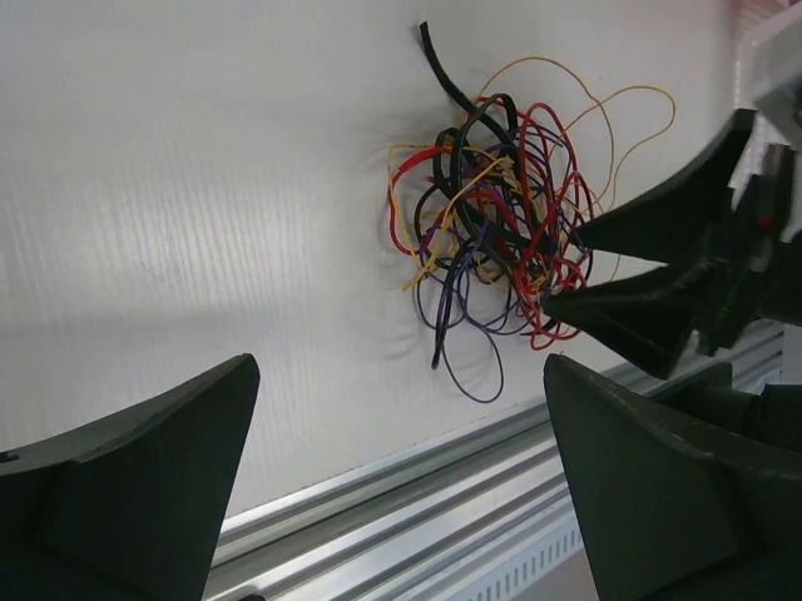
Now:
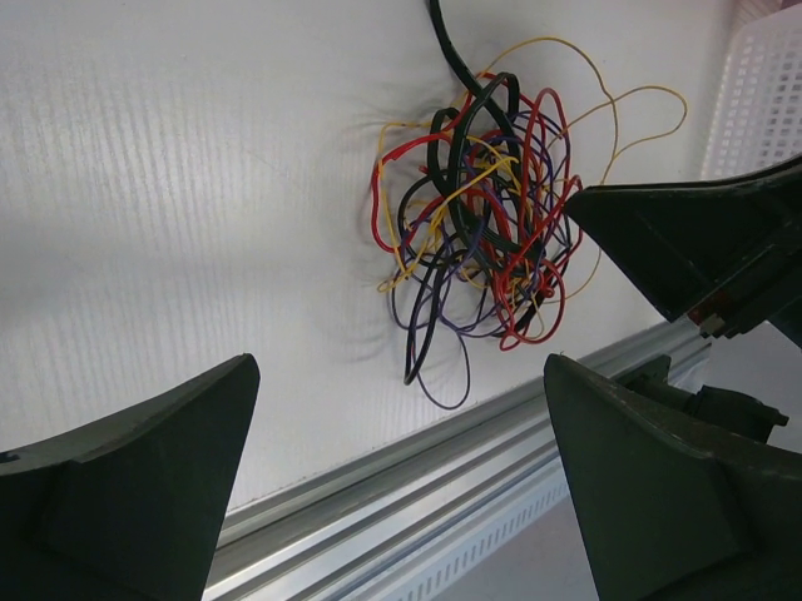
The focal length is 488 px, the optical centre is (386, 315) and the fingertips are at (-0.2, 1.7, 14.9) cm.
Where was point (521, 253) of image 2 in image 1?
[532, 247]
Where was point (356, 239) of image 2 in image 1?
[379, 247]
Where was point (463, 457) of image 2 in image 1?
[511, 459]
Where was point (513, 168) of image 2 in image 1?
[514, 172]
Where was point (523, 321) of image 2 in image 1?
[553, 320]
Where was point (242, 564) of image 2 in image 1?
[294, 552]
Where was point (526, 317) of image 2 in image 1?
[556, 316]
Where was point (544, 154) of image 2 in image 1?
[547, 160]
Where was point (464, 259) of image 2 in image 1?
[481, 260]
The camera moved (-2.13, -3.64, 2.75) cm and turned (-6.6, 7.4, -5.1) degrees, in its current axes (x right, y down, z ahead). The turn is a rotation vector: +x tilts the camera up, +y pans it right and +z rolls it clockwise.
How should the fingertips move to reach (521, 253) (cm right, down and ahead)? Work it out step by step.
Same point in image 1: (532, 247)
Lens distortion: small
With the camera's turn undone = (532, 247) rotated by (6.6, -7.4, 5.1) degrees = (476, 202)
Parallax in y = 202 - 253 = -51 px
Pixels from centre = 202 - 315 = -113 px
Depth = (focal length * move down - pixels from centre * move ahead) / parallax = (488 * (-3.64) - (-113) * 2.75) / (-51) = (-1776.32 - (-310.75)) / (-51) = -1465.57 / (-51) = 28.7 cm
Right of the camera = (x - centre x) * depth / focal length = (521 - 386) * 28.7 / 488 = 7.9 cm
Down from the camera = (y - centre y) * depth / focal length = (253 - 315) * 28.7 / 488 = -3.6 cm
Offset = (right, down, depth) - fingertips = (7.9, -3.6, 28.7) - (-0.2, 1.7, 14.9) = (8.1, -5.3, 13.8) cm
Is that point where the fingertips would close? no
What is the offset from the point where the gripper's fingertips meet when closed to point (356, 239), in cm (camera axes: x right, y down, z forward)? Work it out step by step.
Same point in image 1: (379, 247)
Lens distortion: small
With the camera's turn undone = (379, 247) rotated by (6.6, -7.4, 5.1) degrees = (323, 184)
Parallax in y = 184 - 239 = -55 px
Pixels from centre = 184 - 315 = -131 px
Depth = (focal length * move down - pixels from centre * move ahead) / parallax = (488 * (-3.64) - (-131) * 2.75) / (-55) = (-1776.32 - (-360.25)) / (-55) = -1416.07 / (-55) = 25.7 cm
Right of the camera = (x - centre x) * depth / focal length = (356 - 386) * 25.7 / 488 = -1.6 cm
Down from the camera = (y - centre y) * depth / focal length = (239 - 315) * 25.7 / 488 = -4.0 cm
Offset = (right, down, depth) - fingertips = (-1.6, -4.0, 25.7) - (-0.2, 1.7, 14.9) = (-1.4, -5.7, 10.8) cm
Is that point where the fingertips would close? no
